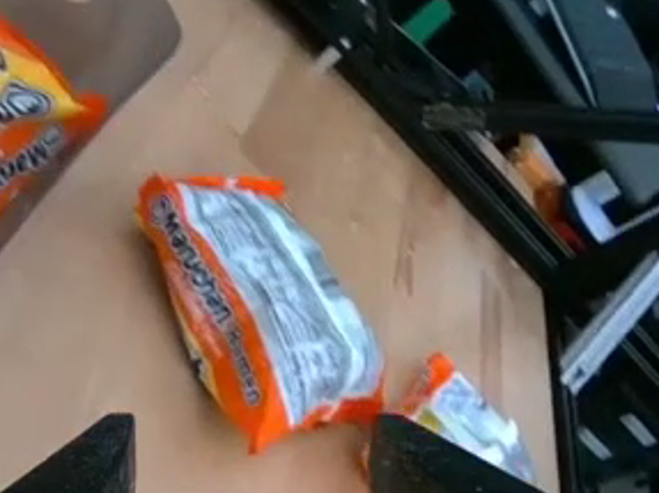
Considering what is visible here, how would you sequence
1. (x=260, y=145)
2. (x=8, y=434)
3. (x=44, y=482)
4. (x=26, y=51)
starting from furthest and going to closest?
(x=260, y=145) > (x=26, y=51) > (x=8, y=434) > (x=44, y=482)

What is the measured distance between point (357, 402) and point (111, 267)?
5.33 inches

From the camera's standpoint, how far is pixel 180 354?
1.069 feet

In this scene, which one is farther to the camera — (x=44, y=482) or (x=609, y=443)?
(x=609, y=443)

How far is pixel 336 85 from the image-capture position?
0.618m

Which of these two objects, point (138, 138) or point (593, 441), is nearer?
point (138, 138)

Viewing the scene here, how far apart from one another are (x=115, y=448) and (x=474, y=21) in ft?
3.201

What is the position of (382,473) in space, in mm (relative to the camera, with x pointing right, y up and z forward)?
(7, -30, 100)

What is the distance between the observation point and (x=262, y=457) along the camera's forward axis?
33.1cm

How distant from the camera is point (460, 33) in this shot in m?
1.011

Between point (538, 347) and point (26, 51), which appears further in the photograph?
point (538, 347)

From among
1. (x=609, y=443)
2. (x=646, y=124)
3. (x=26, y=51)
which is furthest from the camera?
(x=609, y=443)

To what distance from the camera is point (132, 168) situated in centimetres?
36.9

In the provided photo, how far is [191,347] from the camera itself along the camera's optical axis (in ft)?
1.060

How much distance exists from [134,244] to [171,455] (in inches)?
4.06

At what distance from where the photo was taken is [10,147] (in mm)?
258

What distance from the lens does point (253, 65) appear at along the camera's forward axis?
529 mm

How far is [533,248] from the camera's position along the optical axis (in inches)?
28.26

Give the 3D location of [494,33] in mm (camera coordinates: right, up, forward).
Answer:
(190, 255, 977)

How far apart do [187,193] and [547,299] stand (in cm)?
48.0

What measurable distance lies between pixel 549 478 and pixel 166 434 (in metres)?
0.344

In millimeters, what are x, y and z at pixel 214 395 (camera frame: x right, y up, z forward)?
(-50, -65, 318)

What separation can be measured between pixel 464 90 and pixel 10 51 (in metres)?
0.515
